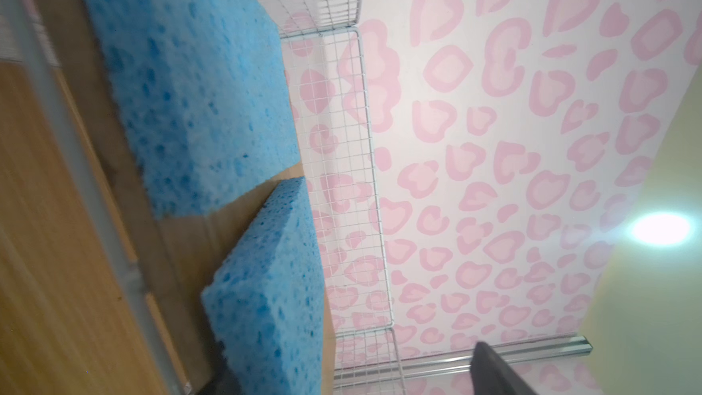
How far apart are the jaw tips and the speckled blue sponge seen at <185, 30> (metres)?
about 0.104 m
